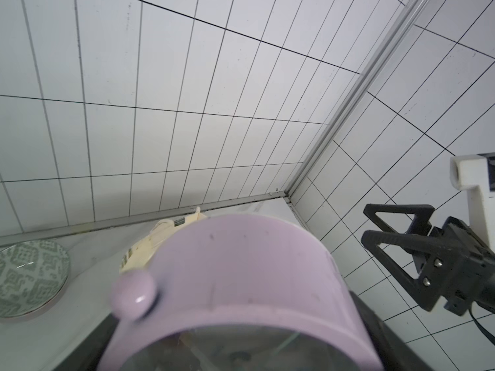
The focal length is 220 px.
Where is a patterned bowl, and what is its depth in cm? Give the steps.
Location: (20, 279)
Endpoints: (4, 249), (35, 310)
Apparent size = sqrt((35 - 4)**2 + (310 - 249)**2) = 68 px
Actual size ~ 11.3 cm
Distance from the camera = focal length * actual size / apparent size = 220 * 11.3 / 68 = 36.6 cm
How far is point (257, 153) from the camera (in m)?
0.677
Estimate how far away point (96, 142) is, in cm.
43.0
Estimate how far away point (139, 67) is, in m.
0.374
